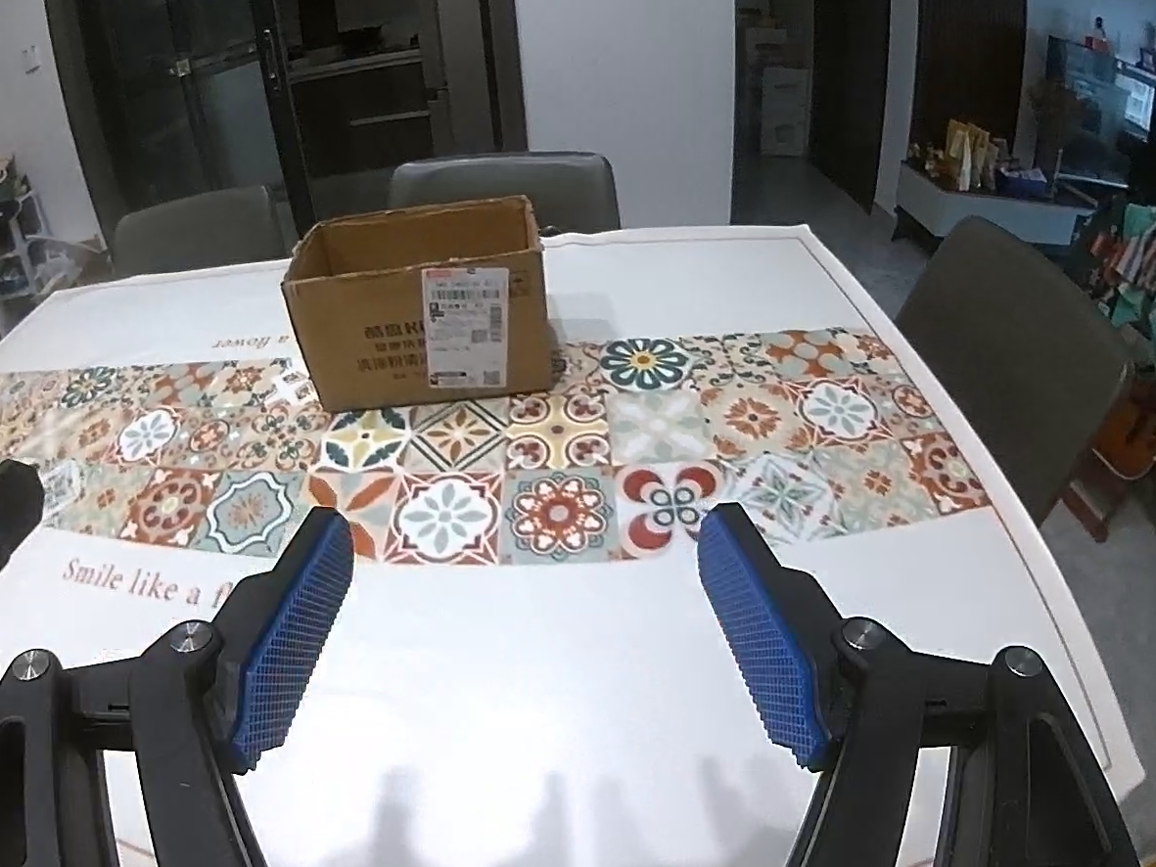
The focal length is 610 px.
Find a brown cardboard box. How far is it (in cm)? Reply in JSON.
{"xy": [370, 338], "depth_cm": 53.3}
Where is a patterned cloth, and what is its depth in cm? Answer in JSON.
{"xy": [810, 431], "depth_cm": 49.9}
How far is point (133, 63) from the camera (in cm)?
154.8
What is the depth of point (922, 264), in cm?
221.4
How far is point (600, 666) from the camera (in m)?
0.345
